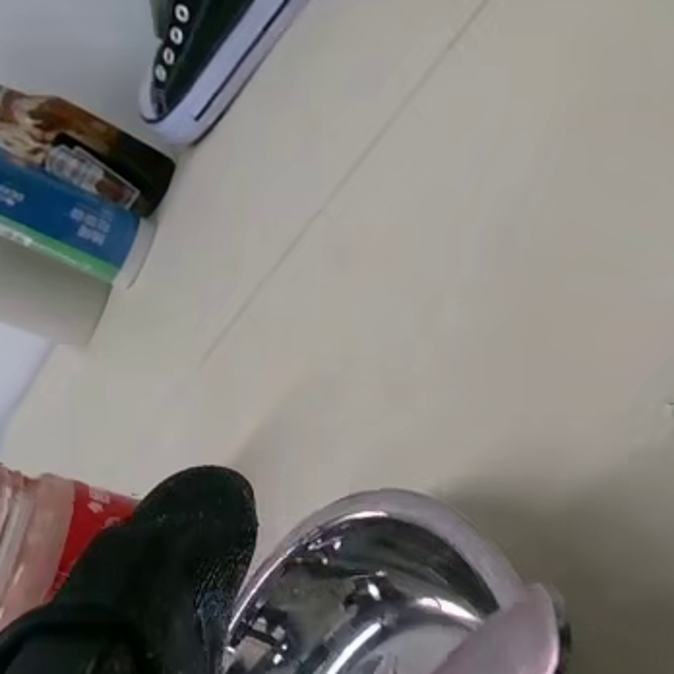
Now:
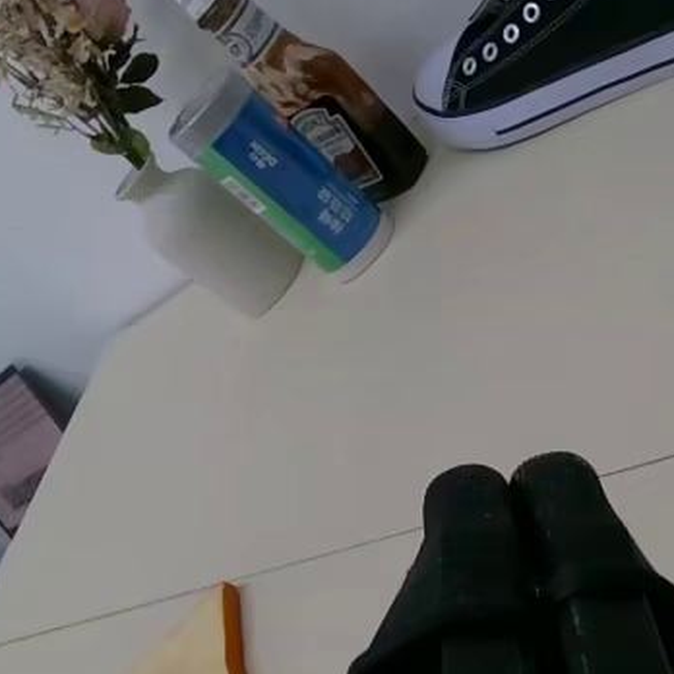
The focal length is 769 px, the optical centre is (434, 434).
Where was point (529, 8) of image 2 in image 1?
[179, 10]
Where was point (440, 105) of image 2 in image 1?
[153, 113]
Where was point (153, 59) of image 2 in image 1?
out of view
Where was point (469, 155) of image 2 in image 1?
[193, 149]
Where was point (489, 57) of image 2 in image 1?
[169, 60]
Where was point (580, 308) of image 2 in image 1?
[232, 219]
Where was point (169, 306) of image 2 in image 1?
[39, 373]
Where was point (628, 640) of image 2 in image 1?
on the gripper
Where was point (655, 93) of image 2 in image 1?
[282, 42]
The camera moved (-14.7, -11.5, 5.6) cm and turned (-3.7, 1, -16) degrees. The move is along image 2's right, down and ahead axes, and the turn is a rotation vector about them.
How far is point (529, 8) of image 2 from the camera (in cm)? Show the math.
In image 1: (179, 10)
Lens distortion: small
Corrected for the turn = (179, 10) rotated by (3.7, -1, 16) degrees = (293, -118)
Parallax in x = 293 - 529 = -236 px
Pixels from centre = 293 - 434 = -141 px
Depth = (focal length * move right - pixels from centre * move ahead) / parallax = (769 * (-14.7) - (-141) * 5.6) / (-236) = (-11304.3 - (-789.6)) / (-236) = -10514.7 / (-236) = 44.6 cm
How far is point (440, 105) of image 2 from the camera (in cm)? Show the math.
In image 1: (153, 113)
Lens distortion: small
Corrected for the turn = (153, 113) rotated by (3.7, -1, 16) degrees = (239, -19)
Parallax in x = 239 - 440 = -201 px
Pixels from centre = 239 - 434 = -195 px
Depth = (focal length * move right - pixels from centre * move ahead) / parallax = (769 * (-14.7) - (-195) * 5.6) / (-201) = (-11304.3 - (-1092)) / (-201) = -10212.3 / (-201) = 50.8 cm
